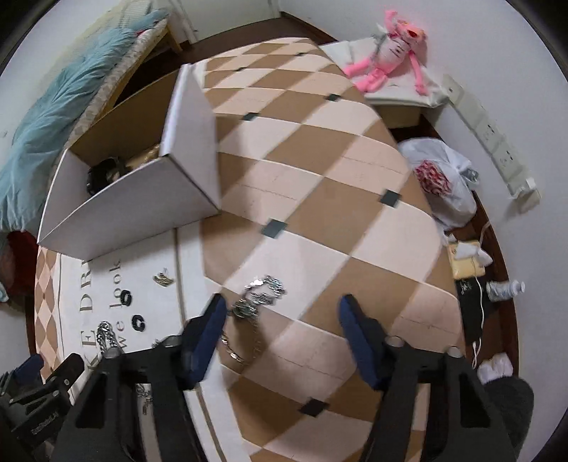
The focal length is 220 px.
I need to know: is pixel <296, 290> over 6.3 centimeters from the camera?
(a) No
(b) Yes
(b) Yes
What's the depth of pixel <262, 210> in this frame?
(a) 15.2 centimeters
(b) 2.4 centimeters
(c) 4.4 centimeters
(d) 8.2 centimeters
(a) 15.2 centimeters
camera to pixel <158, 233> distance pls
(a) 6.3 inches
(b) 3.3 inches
(a) 6.3 inches
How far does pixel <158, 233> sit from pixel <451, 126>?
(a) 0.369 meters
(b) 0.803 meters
(b) 0.803 meters
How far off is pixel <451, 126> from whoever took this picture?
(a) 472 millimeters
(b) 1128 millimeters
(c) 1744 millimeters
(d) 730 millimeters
(a) 472 millimeters
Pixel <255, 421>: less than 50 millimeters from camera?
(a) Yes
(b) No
(b) No
